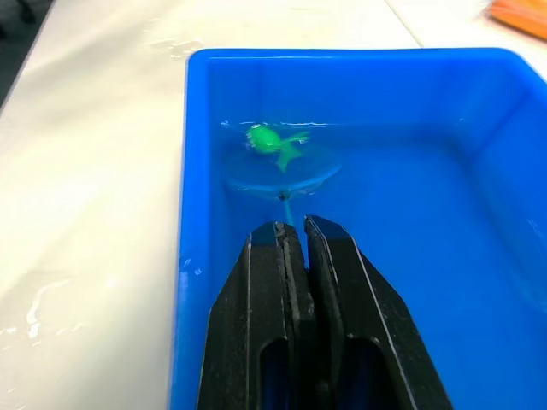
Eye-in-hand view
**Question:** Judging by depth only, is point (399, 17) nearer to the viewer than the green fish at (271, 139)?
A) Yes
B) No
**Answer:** B

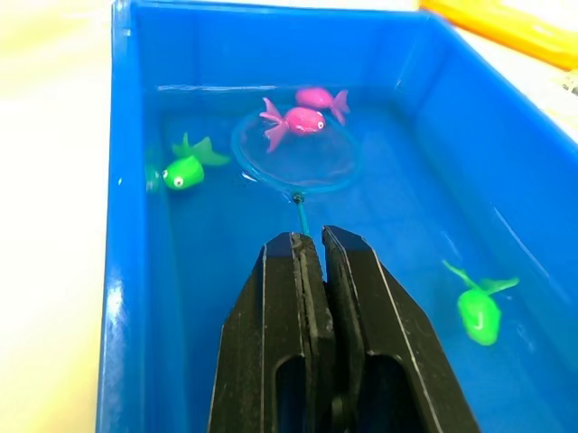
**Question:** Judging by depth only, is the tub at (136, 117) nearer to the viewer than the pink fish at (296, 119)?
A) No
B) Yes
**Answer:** B

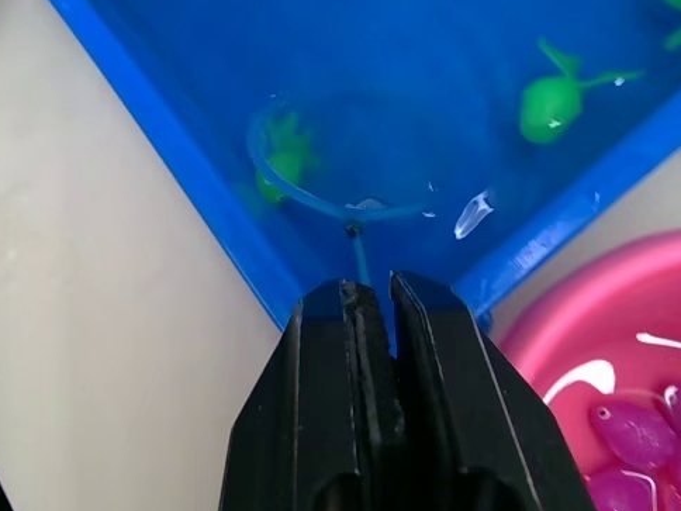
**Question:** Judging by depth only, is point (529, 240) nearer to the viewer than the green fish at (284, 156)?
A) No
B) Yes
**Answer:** B

